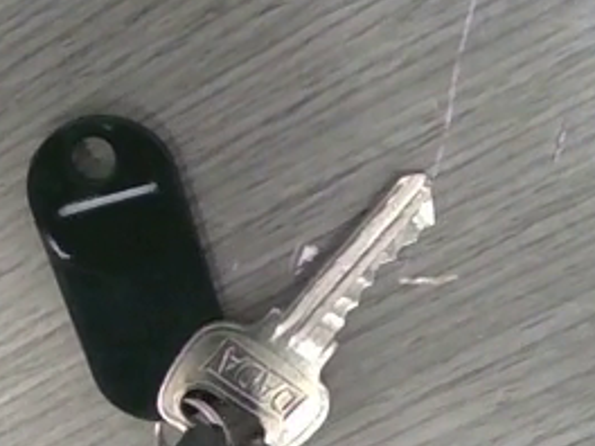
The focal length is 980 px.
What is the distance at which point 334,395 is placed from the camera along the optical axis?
151 mm

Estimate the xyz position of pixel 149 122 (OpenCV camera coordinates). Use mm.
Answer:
(-21, -14, 140)

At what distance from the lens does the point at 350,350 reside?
0.487 feet

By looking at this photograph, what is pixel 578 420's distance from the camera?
0.150m

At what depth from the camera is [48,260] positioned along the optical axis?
145 millimetres

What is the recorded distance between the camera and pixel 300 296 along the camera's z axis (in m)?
0.144

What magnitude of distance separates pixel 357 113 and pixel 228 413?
0.048 metres

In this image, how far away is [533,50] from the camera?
0.439 feet

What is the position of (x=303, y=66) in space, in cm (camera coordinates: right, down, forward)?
(0.1, -2.1, 13.6)

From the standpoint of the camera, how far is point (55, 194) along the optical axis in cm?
14.2

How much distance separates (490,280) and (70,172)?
0.206ft

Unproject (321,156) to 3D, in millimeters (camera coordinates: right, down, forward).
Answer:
(3, -9, 140)

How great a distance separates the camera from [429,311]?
5.75 inches

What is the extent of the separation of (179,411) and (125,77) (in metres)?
0.050

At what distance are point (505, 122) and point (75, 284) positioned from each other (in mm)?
66

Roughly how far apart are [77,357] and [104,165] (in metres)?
0.032

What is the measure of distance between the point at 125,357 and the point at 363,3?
63 mm

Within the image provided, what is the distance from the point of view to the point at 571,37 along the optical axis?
0.436ft
